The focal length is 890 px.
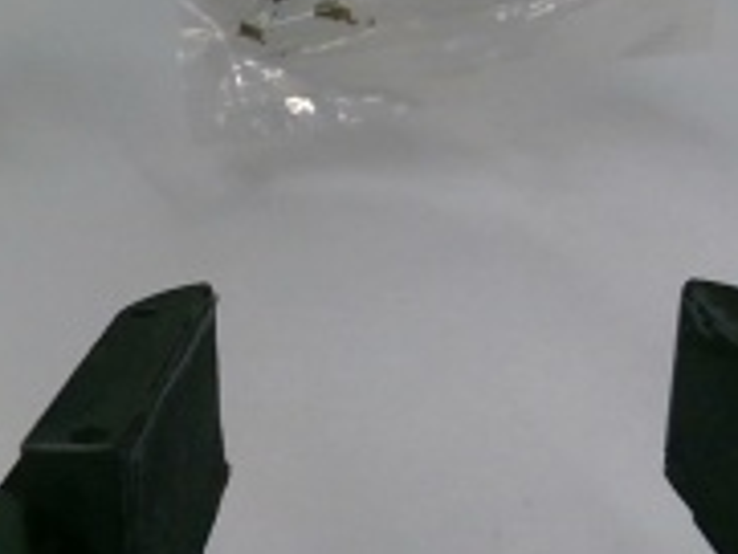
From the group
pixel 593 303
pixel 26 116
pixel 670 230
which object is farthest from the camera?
pixel 26 116

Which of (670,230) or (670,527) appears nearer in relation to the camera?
(670,527)

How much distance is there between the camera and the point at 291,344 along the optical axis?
0.924 feet

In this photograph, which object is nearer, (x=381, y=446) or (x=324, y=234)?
(x=381, y=446)

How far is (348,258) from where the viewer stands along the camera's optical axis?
0.312m

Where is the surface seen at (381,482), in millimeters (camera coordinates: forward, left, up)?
(239, -3, -56)

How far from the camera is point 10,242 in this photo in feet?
1.081

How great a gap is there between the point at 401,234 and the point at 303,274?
0.040m

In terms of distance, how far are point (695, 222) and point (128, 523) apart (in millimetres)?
284

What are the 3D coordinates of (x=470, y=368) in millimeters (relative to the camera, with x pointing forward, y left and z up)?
(269, -31, -28)

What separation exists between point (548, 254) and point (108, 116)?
209mm

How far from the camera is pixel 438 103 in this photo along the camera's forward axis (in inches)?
15.21

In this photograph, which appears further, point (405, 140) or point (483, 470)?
point (405, 140)

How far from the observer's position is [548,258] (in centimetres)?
30.5

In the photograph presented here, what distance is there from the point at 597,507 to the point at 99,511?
184 mm

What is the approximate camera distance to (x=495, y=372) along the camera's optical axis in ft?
0.873

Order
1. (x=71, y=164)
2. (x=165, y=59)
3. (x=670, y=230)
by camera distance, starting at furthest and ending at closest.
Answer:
(x=165, y=59), (x=71, y=164), (x=670, y=230)

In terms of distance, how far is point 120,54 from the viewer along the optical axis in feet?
1.440

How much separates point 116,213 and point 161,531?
27.9cm

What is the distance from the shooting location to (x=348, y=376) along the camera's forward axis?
0.883 ft

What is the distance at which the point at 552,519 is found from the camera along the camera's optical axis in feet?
0.744

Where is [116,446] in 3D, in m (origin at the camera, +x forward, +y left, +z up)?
(0.069, 0.020, -0.013)

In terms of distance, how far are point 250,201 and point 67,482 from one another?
276 millimetres
